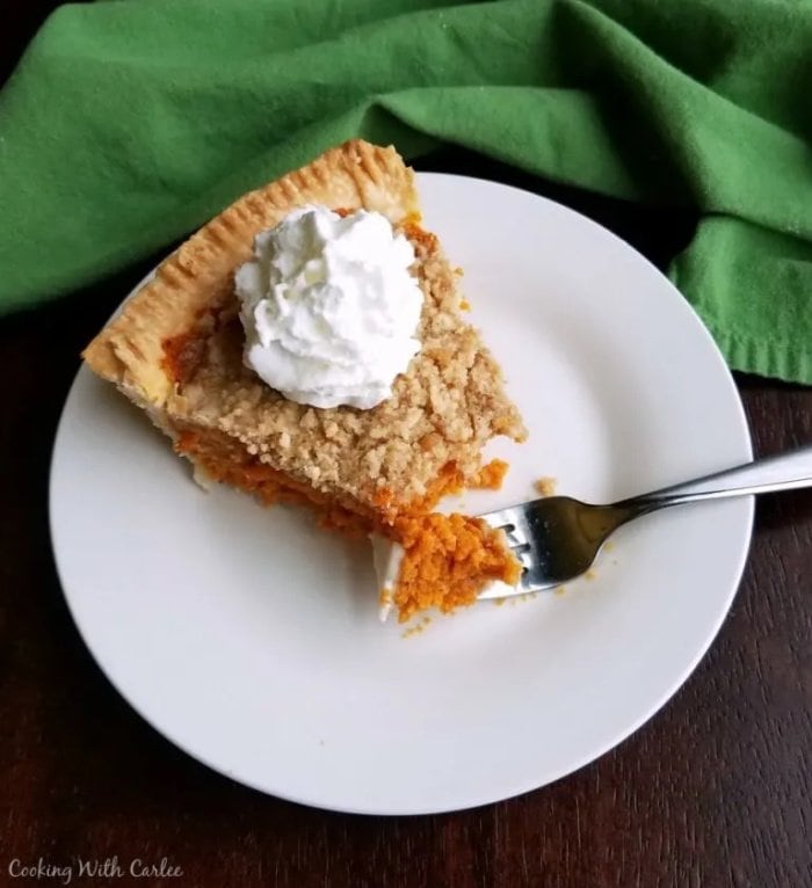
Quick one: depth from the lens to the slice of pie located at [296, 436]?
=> 421 millimeters.
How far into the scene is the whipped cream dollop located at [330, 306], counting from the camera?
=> 405 millimeters.
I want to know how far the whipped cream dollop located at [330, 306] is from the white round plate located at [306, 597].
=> 80 millimeters.
